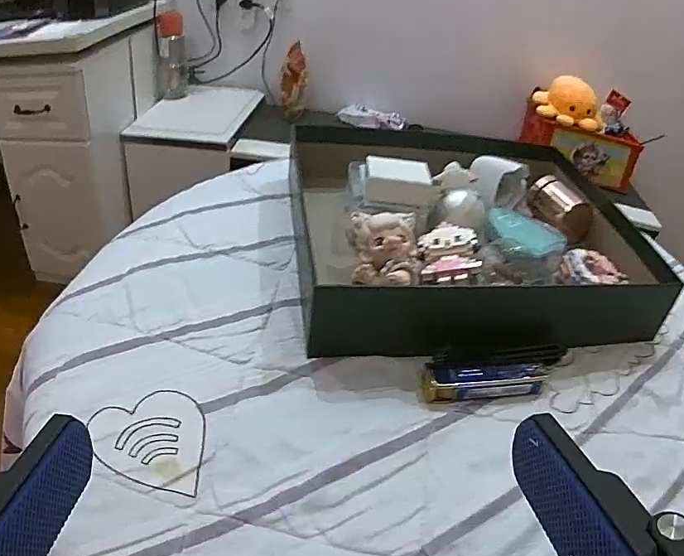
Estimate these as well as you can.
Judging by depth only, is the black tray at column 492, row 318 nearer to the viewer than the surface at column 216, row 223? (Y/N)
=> Y.
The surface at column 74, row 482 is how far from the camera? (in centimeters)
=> Approx. 9.4 cm.
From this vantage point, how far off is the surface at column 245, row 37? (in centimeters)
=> Approx. 138.3 cm.
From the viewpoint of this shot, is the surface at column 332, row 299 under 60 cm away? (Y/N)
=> Y.
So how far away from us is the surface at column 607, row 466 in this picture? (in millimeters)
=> Approx. 256 mm.
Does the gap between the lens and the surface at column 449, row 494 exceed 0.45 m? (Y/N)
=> N.
